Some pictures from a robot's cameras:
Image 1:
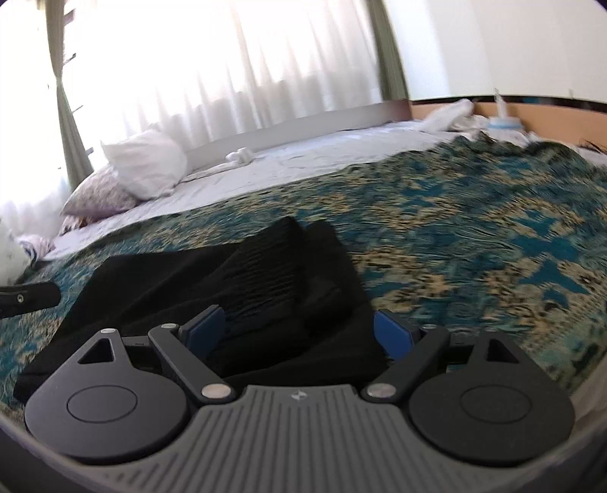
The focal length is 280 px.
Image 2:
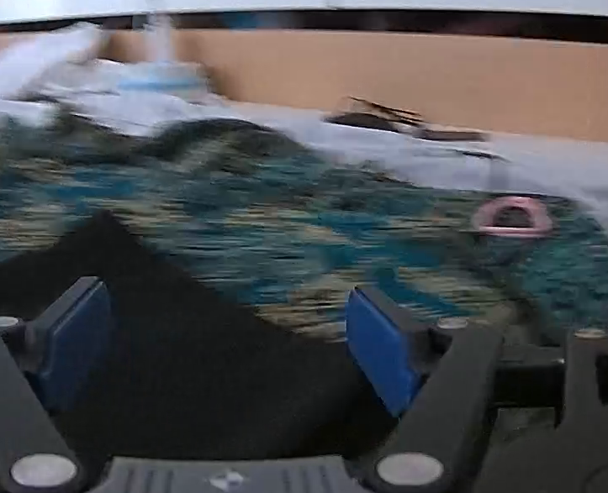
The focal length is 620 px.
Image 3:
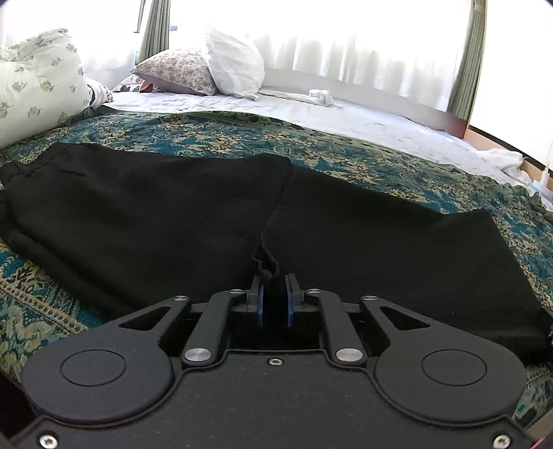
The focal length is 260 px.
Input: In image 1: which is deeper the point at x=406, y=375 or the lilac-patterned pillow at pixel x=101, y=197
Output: It's the lilac-patterned pillow at pixel x=101, y=197.
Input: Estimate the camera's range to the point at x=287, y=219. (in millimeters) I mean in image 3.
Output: Roughly 221 millimetres from the viewpoint.
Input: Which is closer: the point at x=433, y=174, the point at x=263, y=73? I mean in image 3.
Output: The point at x=433, y=174.
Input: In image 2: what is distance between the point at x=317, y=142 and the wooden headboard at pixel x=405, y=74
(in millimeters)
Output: 250 millimetres
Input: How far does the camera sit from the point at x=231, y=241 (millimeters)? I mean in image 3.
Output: Roughly 190 millimetres from the viewpoint.
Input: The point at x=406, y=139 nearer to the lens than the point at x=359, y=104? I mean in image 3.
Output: Yes.
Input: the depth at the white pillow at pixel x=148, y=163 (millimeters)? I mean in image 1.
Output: About 1068 millimetres from the camera.
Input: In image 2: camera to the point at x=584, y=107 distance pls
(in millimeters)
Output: Estimated at 622 millimetres.
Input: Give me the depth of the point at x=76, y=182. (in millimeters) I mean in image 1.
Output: Maybe 1386 millimetres.
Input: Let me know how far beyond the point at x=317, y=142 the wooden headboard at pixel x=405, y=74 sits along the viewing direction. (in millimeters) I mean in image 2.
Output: 190 millimetres.
